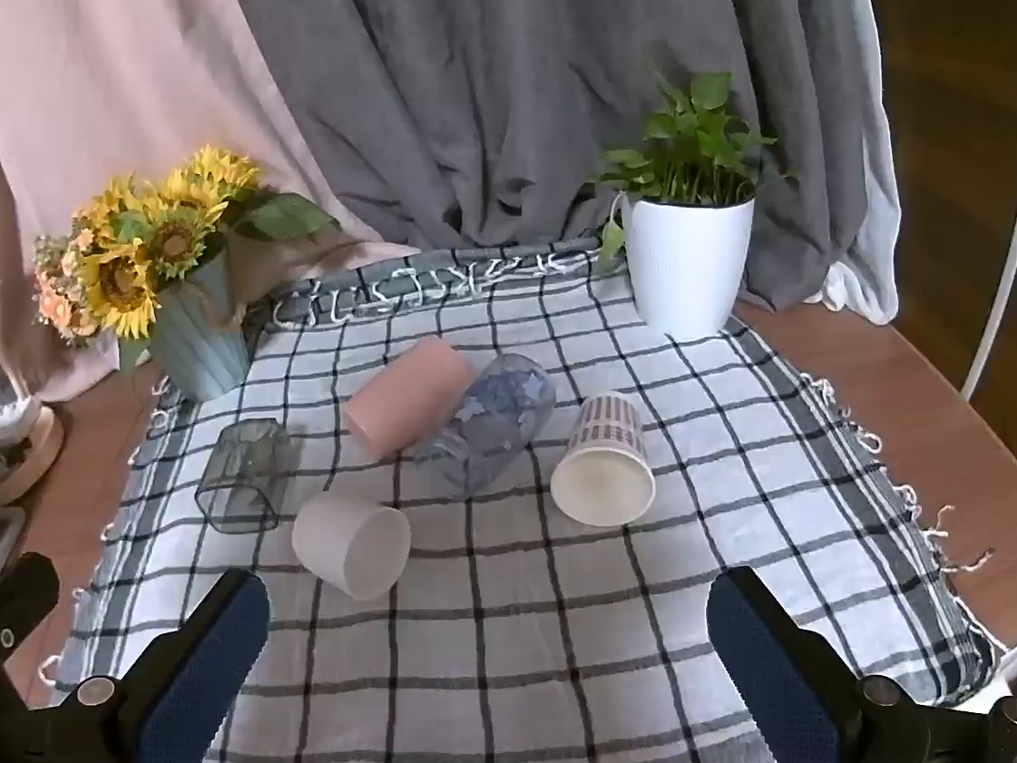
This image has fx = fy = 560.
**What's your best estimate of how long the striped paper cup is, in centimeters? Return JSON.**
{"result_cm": 9.6}

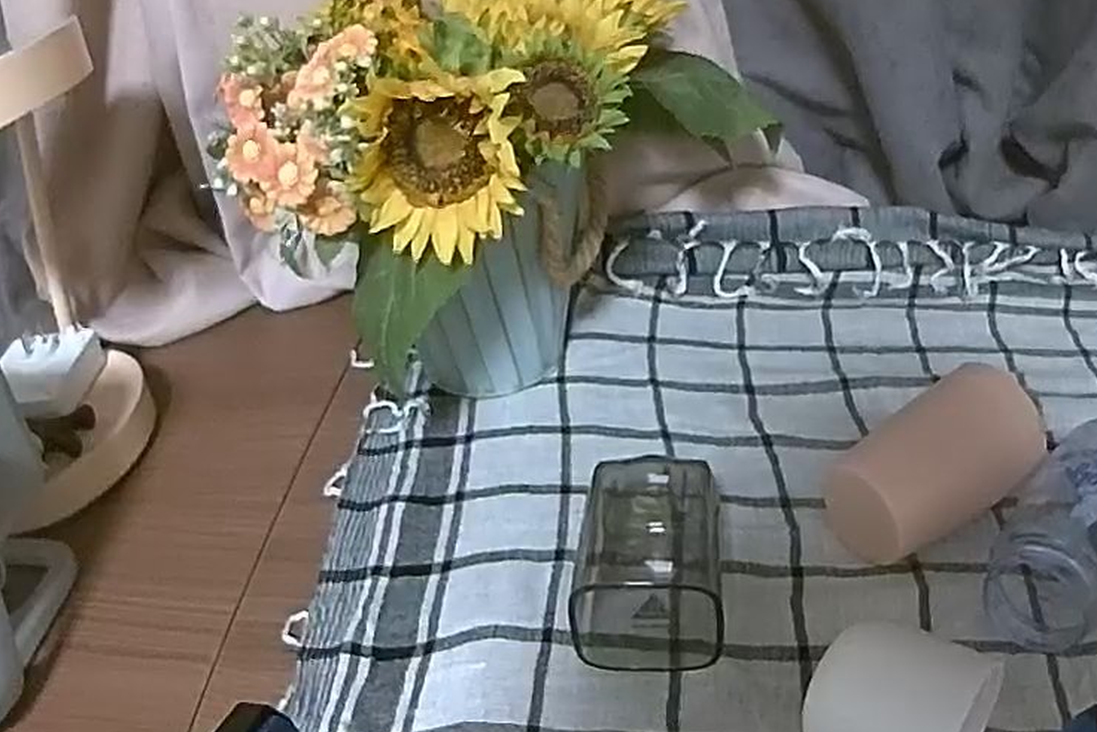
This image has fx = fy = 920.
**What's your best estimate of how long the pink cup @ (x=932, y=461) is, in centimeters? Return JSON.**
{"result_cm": 12.8}

